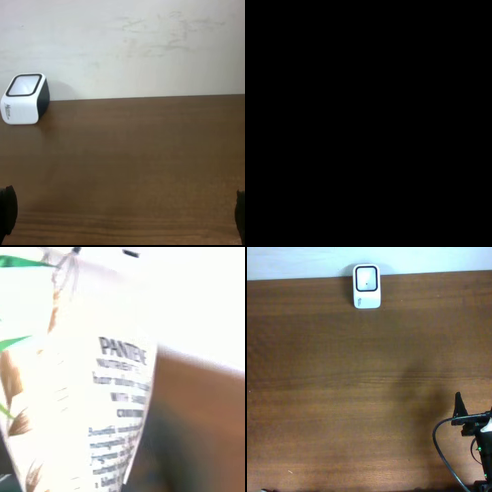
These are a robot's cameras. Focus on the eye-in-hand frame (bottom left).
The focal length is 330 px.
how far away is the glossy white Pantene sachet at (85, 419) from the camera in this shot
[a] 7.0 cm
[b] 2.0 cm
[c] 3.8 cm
[a] 7.0 cm

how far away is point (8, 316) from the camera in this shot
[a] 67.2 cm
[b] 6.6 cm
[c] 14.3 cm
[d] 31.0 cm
[b] 6.6 cm

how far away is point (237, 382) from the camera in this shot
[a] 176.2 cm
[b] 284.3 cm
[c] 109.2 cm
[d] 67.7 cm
[d] 67.7 cm

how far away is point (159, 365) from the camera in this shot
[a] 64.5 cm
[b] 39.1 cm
[a] 64.5 cm

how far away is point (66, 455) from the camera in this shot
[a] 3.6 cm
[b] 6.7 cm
[b] 6.7 cm

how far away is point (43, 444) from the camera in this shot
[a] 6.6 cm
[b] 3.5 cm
[a] 6.6 cm

